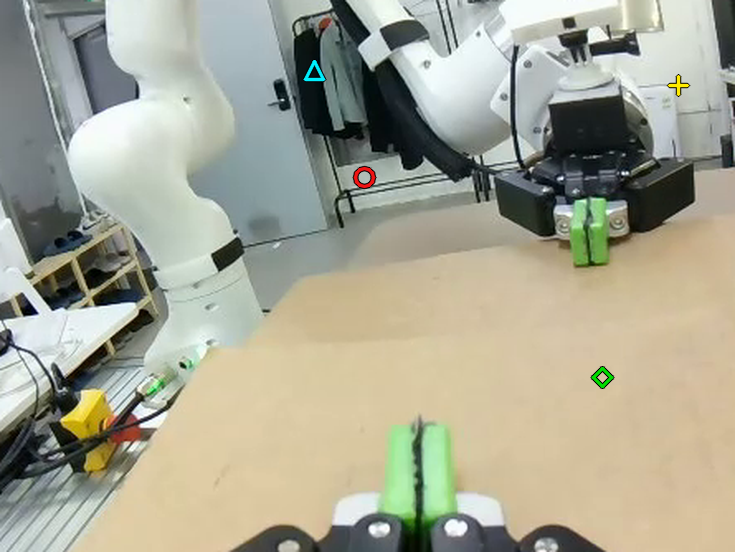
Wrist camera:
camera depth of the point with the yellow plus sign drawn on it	3.50 m.
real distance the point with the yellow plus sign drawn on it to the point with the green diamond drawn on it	4.11 m.
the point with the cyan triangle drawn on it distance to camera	3.77 m.
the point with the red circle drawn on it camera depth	4.26 m.
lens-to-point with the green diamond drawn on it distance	0.19 m.
